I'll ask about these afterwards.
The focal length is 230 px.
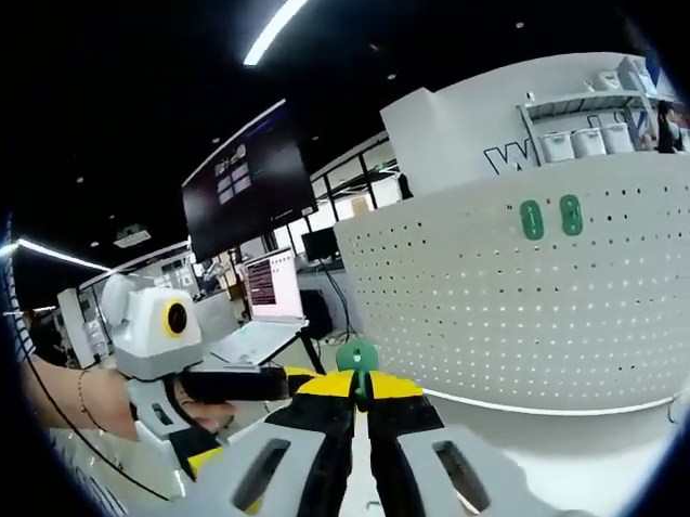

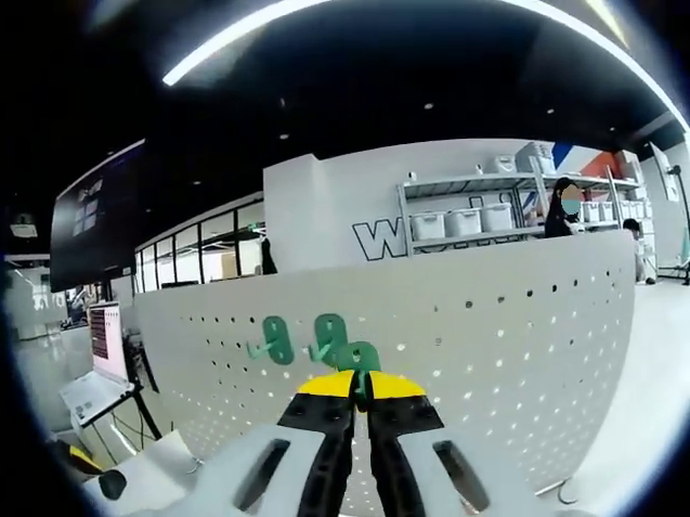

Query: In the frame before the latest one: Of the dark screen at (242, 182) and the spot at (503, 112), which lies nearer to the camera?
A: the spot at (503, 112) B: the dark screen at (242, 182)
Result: B
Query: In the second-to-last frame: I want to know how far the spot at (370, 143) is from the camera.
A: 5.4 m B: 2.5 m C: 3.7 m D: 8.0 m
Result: C
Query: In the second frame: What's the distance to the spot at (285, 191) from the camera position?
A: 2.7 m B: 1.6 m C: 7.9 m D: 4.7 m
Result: A
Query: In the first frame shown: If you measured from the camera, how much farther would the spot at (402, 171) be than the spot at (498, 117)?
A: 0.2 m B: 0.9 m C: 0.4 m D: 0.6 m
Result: B
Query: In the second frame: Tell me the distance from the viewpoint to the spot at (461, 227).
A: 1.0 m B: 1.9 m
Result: B
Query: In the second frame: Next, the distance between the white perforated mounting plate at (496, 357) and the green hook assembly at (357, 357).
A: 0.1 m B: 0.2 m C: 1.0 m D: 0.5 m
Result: A
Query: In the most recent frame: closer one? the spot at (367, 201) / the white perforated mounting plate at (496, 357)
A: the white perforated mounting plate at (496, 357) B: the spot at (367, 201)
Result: A
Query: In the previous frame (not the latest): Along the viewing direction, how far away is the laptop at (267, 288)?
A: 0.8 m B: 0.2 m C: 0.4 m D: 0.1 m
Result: A
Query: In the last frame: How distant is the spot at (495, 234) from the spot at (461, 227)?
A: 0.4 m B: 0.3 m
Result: A
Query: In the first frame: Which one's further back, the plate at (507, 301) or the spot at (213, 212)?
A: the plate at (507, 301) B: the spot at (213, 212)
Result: B
